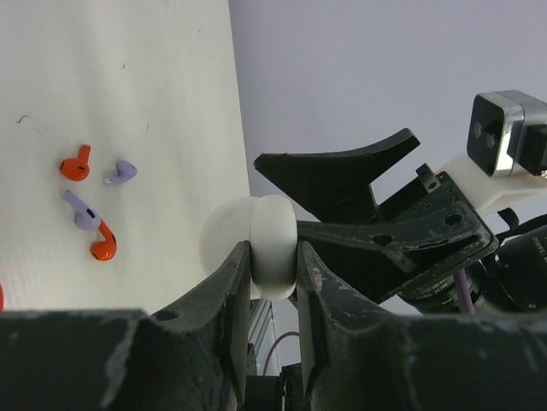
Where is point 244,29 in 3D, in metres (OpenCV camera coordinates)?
(-0.072, -0.371, 0.702)

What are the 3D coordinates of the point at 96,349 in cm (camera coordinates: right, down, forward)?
(-1.8, 1.4, 3.2)

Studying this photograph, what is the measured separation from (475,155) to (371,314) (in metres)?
0.181

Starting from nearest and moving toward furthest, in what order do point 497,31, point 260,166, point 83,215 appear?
1. point 83,215
2. point 260,166
3. point 497,31

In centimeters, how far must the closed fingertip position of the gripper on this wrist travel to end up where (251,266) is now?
1.7

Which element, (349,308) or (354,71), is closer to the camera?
(349,308)

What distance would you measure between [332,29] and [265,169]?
0.545 metres

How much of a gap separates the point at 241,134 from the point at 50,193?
0.476 m

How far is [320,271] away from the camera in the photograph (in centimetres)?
10.6

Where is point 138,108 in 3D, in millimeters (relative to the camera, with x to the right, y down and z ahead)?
(-131, -90, 309)

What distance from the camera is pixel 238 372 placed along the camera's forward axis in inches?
4.01

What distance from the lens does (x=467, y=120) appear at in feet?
2.168

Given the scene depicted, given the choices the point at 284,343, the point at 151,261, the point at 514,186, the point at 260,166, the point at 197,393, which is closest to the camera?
the point at 197,393

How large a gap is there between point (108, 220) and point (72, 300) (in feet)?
0.214

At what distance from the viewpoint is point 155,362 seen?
4.2 cm

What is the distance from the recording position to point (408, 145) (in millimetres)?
242

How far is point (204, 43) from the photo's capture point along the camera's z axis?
492 mm

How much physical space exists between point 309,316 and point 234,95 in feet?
1.942

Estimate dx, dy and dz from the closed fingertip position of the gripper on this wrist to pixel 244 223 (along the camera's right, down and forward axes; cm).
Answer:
(-1.4, -1.0, 1.0)

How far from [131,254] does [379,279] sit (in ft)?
0.688

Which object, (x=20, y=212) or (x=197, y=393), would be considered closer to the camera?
(x=197, y=393)

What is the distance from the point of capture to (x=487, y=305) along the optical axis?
0.220m

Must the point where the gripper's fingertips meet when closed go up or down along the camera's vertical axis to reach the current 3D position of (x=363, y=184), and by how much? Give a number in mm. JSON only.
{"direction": "up", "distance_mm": 35}

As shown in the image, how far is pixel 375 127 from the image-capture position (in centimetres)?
69.2

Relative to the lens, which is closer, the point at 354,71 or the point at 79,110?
the point at 79,110

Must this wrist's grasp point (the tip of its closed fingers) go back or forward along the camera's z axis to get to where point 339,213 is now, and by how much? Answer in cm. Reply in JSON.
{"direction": "forward", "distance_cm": 12.3}

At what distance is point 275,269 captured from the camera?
0.436 feet
